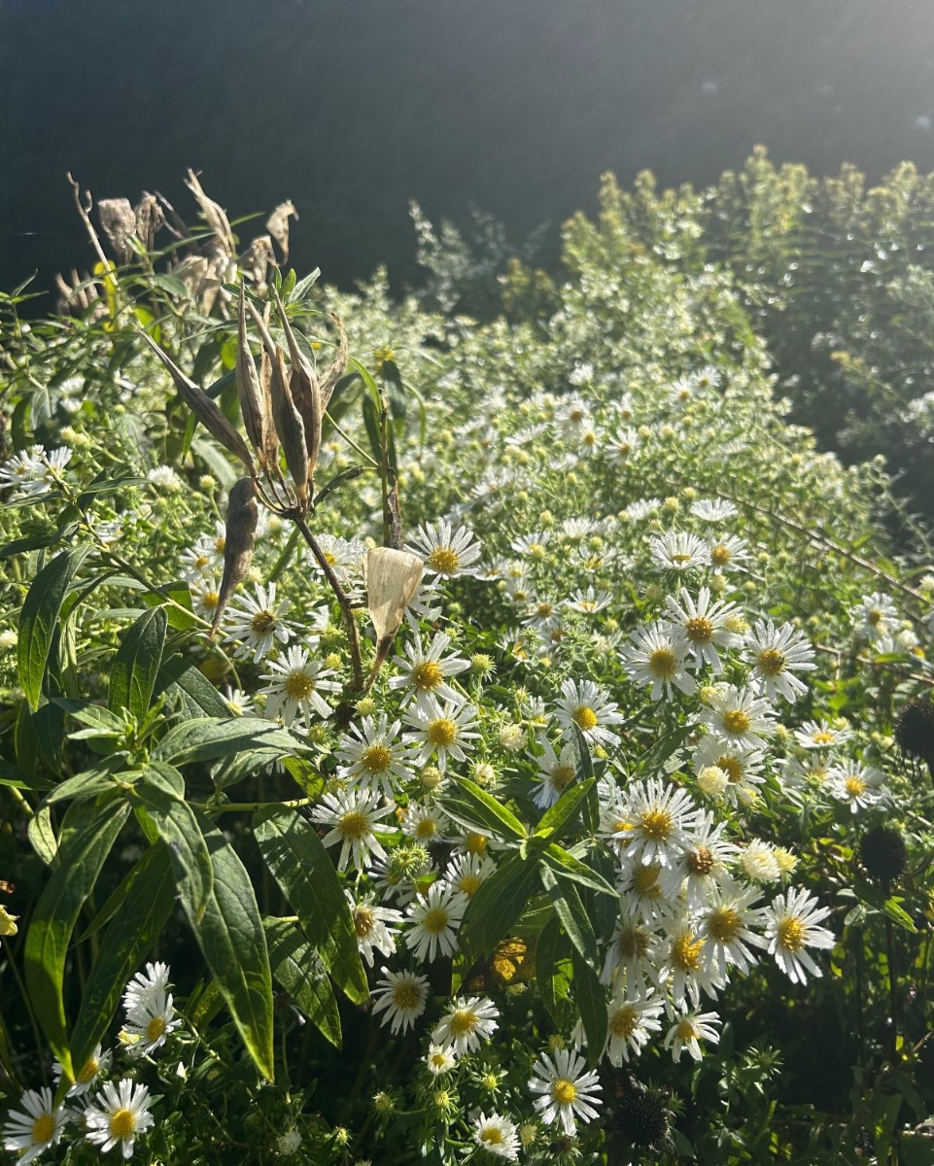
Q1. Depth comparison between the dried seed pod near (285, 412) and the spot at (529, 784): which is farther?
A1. The spot at (529, 784)

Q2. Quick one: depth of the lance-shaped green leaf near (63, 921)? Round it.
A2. Around 14 in

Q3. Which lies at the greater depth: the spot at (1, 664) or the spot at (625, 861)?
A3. The spot at (1, 664)

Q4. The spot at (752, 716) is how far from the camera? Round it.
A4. Around 18 in

